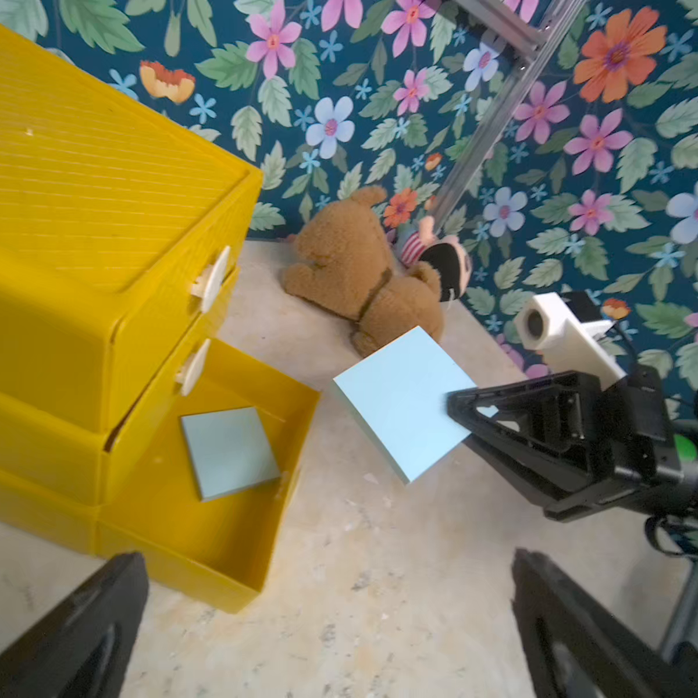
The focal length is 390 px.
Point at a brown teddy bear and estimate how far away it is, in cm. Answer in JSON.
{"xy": [348, 280], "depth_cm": 52.6}
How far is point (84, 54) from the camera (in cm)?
40.9
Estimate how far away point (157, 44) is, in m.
0.43
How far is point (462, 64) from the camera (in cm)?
65.9
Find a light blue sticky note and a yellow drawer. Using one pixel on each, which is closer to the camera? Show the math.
Light blue sticky note: pixel (394, 388), depth ≈ 24.1 cm
Yellow drawer: pixel (18, 219), depth ≈ 15.9 cm
Comparison: 15.9 < 24.1
Closer: yellow drawer
